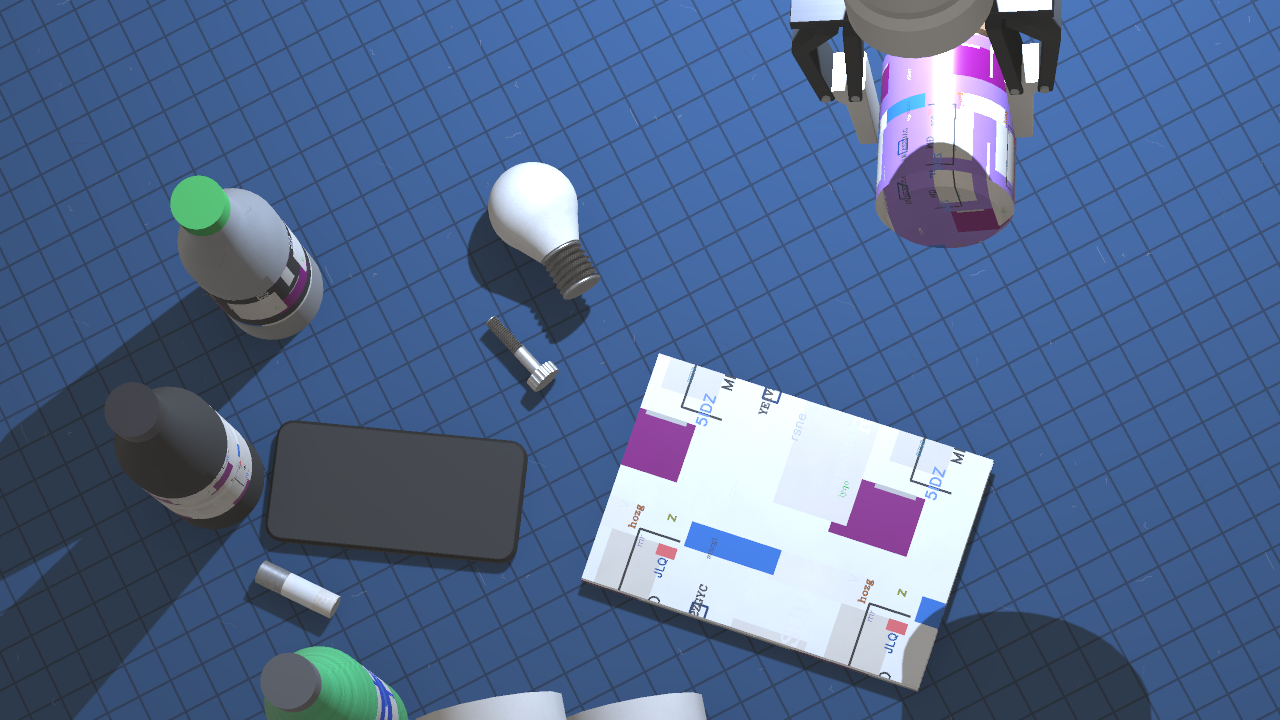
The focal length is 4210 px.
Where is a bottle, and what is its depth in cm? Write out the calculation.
Position in the image: (184, 454)
Opposite edges: (146, 491), (216, 412)
Span in the image = √((216 − 146)² + (491 − 412)²) = 106 px
Physical span ≈ 5.9 cm
Depth = focal length × physical span ÷ span in the image = 4210 × 5.9 ÷ 106 = 234.3 cm
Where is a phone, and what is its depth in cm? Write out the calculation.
Position in the image: (396, 491)
Opposite edges: (271, 479), (522, 503)
Span in the image = √((522 − 271)² + (503 − 479)²) = 252 px
Physical span ≈ 15.0 cm
Depth = focal length × physical span ÷ span in the image = 4210 × 15.0 ÷ 252 = 250.6 cm
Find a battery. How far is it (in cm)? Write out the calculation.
Position in the image: (297, 589)
Opposite edges: (258, 570), (336, 608)
Span in the image = √((336 − 258)² + (608 − 570)²) = 87 px
Physical span ≈ 5.2 cm
Depth = focal length × physical span ÷ span in the image = 4210 × 5.2 ÷ 87 = 251.6 cm
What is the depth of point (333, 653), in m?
2.315
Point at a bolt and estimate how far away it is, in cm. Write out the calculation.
Position in the image: (524, 356)
Opposite edges: (487, 321), (549, 382)
Span in the image = √((549 − 487)² + (382 − 321)²) = 87 px
Physical span ≈ 5.4 cm
Depth = focal length × physical span ÷ span in the image = 4210 × 5.4 ÷ 87 = 261.3 cm
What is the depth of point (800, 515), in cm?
244.5
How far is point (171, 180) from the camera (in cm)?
252.9
